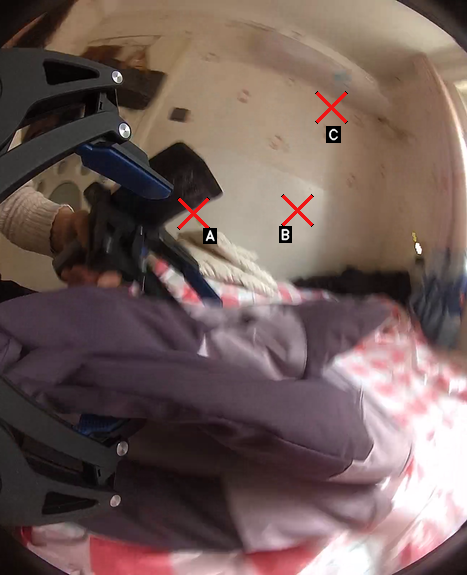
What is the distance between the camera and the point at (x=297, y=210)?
~110.8 cm.

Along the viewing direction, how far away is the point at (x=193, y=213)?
~99.6 cm.

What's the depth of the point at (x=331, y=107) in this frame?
~103.0 cm.

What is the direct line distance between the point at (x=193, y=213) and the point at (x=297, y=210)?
~55.2 cm.

